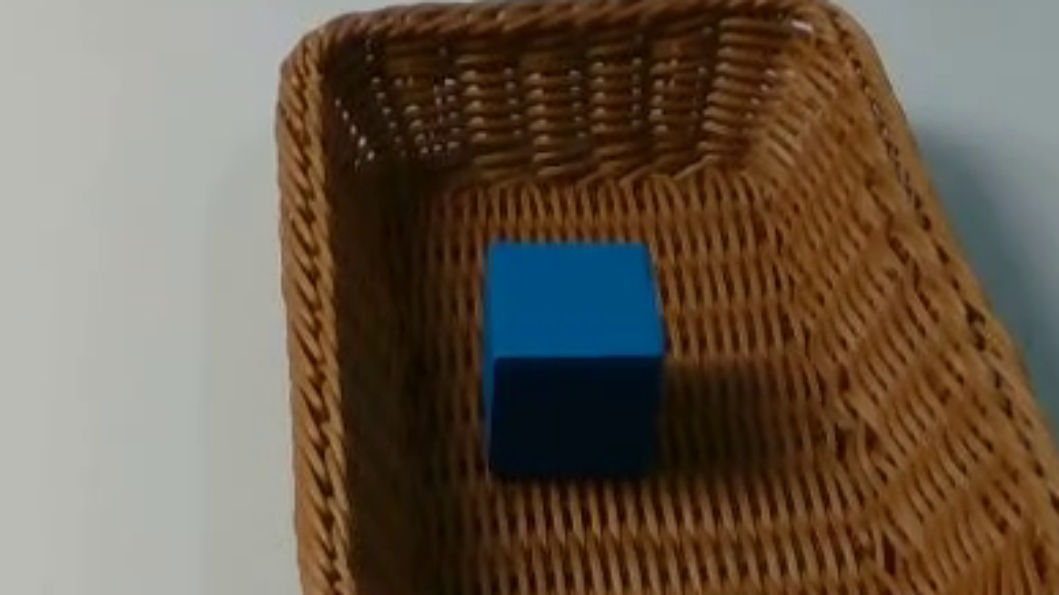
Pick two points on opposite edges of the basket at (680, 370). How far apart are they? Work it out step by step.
True size ≈ 19.9 cm
Edge pixels: (292, 406), (1007, 340)
Size in pixels = √((1007 − 292)² + (406 − 340)²) = 718 px
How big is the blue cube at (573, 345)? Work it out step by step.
True size ≈ 7.2 cm
Edge pixels: (573, 241), (573, 479)
Size in pixels = 479 − 241 = 238 px
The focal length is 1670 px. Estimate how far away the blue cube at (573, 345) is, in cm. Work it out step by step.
Depth = focal length × true size ÷ size in pixels = 1670 × 7.2 ÷ 238 = 50.5 cm
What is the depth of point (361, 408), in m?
0.48
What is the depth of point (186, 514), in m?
0.52
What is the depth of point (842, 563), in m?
0.49
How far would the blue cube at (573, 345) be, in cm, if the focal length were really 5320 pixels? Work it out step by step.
Depth = focal length × true size ÷ size in pixels = 5320 × 7.2 ÷ 238 = 160.9 cm
